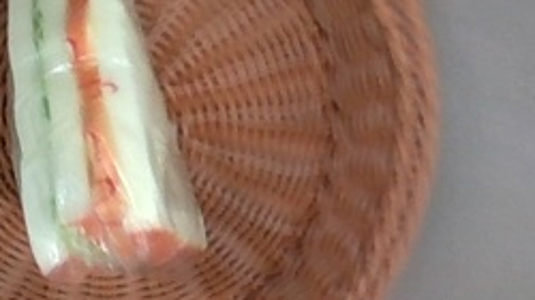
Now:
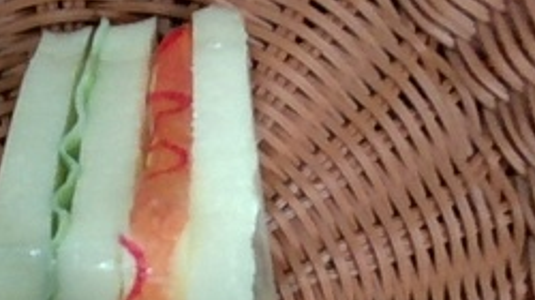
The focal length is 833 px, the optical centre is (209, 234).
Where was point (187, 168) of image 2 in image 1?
[87, 1]
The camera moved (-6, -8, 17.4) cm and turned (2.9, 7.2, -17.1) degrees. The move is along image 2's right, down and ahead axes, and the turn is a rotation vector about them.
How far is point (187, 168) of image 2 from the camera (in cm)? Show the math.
Same point in image 1: (87, 1)
Lens distortion: small
Corrected for the turn = (87, 1) rotated by (-2.9, -7.2, 17.1) degrees = (51, 0)
Shift in y = 0 − 168 = -168 px
Pixels from centre = 0 − 234 = -234 px
Depth = (focal length × move down − pixels from centre × move ahead) / shift = (833 × (-8) − (-234) × 17.4) / (-168) = (-6664 − (-4071.6)) / (-168) = -2592.4 / (-168) = 15.4 cm
